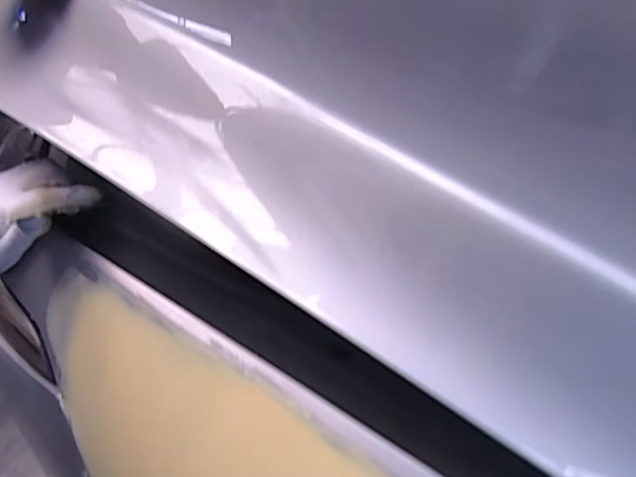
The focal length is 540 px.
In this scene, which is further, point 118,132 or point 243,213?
point 118,132

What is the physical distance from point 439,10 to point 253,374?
1283mm

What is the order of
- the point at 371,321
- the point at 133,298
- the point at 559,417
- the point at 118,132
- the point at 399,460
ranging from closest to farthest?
1. the point at 559,417
2. the point at 371,321
3. the point at 399,460
4. the point at 118,132
5. the point at 133,298

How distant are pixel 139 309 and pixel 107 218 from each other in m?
0.109

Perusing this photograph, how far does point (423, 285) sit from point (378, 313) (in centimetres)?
2.4

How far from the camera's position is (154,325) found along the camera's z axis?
36.3 centimetres

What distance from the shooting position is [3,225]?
43.3cm

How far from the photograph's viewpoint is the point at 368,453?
0.938ft

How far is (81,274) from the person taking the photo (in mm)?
406

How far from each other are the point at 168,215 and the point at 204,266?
0.340 ft

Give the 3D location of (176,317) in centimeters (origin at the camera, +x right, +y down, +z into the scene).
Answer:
(-9.8, 5.4, 35.7)

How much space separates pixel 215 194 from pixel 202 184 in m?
0.012

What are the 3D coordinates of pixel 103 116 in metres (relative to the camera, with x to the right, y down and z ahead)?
(-0.140, -0.079, 0.348)

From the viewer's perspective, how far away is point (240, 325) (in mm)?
349

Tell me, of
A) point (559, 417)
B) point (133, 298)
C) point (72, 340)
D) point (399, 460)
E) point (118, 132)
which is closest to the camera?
point (559, 417)

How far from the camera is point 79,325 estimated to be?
1.355 ft

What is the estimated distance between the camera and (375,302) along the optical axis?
255mm

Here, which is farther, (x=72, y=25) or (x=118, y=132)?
(x=72, y=25)

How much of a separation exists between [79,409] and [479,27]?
133.8cm

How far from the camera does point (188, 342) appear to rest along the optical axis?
0.348 meters

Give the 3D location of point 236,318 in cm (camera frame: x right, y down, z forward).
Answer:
(-5.6, 5.4, 35.7)

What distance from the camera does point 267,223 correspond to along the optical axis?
286 mm

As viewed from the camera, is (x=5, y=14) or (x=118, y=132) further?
(x=5, y=14)
